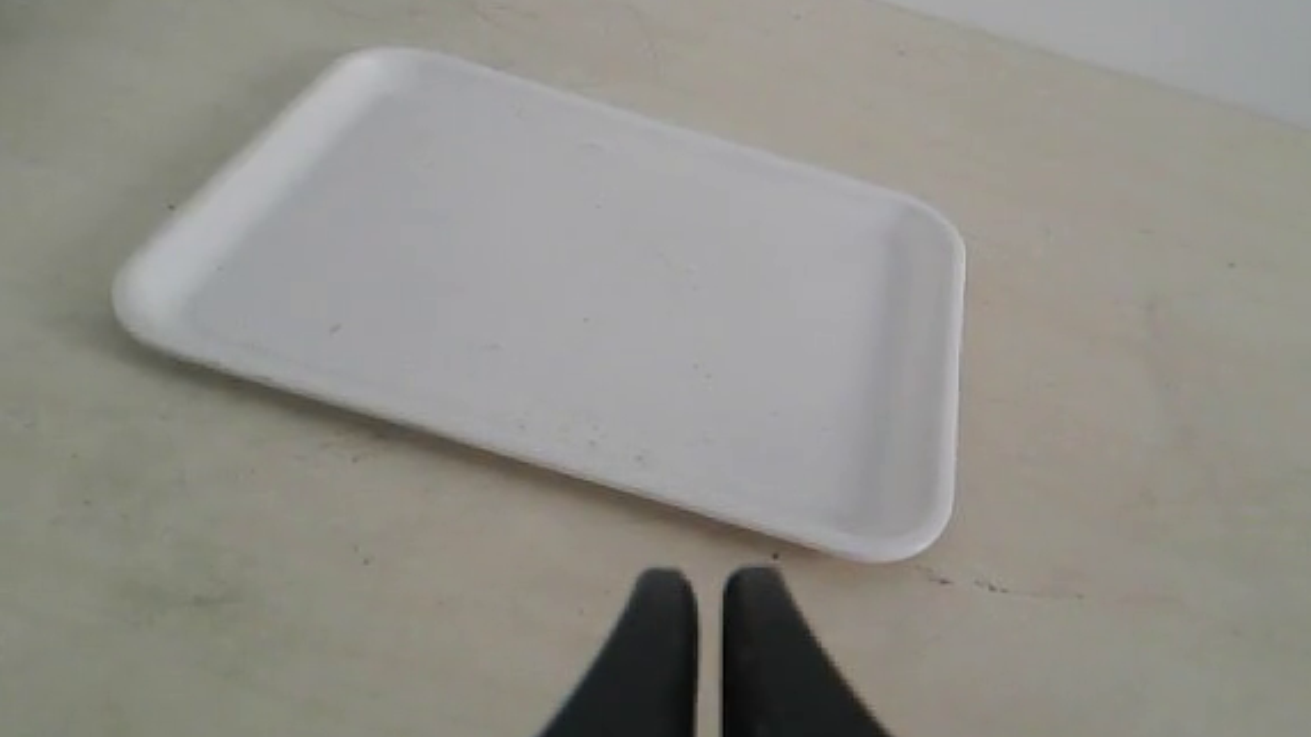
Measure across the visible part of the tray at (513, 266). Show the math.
Real size ≈ 26.6 cm
Opposite edges: (216, 178), (957, 400)
Apparent size = sqrt((957 - 216)^2 + (400 - 178)^2) = 774 px
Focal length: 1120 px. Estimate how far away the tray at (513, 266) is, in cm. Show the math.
Depth = focal length * real size / apparent size = 1120 * 26.6 / 774 = 38.5 cm
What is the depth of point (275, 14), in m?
0.493
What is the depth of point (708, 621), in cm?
10.1
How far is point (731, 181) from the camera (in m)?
0.464
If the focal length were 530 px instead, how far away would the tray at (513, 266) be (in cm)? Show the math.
Depth = focal length * real size / apparent size = 530 * 26.6 / 774 = 18.2 cm
